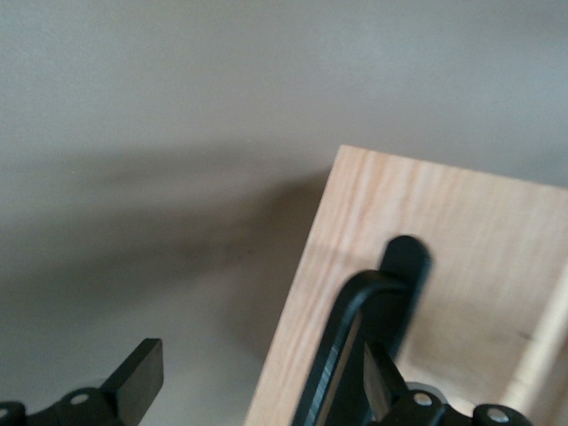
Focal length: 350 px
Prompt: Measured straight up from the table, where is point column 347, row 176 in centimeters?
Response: 18.6

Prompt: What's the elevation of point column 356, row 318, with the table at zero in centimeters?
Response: 24.4

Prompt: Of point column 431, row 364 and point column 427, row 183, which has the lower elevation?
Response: point column 427, row 183

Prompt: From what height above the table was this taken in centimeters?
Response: 35.6

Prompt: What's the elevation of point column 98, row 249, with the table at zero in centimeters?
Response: 0.0

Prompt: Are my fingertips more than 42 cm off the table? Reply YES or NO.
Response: NO.

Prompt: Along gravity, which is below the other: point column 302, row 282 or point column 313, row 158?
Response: point column 313, row 158

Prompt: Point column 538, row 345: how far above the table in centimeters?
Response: 30.4

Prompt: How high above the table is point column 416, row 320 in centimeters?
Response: 25.9

